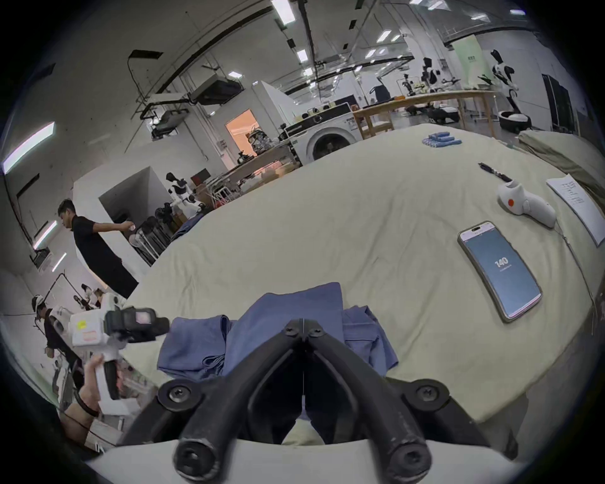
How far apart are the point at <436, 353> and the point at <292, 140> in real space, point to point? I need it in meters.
I get 1.630 meters.
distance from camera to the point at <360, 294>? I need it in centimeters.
About 23.5 centimeters.
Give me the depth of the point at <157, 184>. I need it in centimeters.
Depth: 398.4 centimeters.
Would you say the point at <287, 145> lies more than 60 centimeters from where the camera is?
Yes.
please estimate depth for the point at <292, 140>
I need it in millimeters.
Depth: 1397 millimeters.
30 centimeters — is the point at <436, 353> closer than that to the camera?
Yes.
